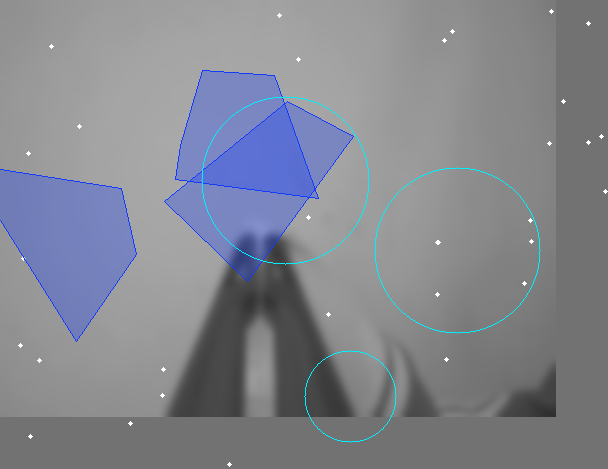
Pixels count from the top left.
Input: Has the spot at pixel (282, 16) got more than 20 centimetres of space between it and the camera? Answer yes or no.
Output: Yes
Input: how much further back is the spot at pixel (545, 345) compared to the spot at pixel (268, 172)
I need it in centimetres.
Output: Roughly 11.9 centimetres
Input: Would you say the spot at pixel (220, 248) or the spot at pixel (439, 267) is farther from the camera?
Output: The spot at pixel (439, 267)
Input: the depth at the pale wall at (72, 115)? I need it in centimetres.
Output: Roughly 30.4 centimetres
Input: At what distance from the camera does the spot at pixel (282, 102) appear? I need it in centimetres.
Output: Roughly 36.1 centimetres
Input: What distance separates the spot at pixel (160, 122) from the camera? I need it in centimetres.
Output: Roughly 32.7 centimetres
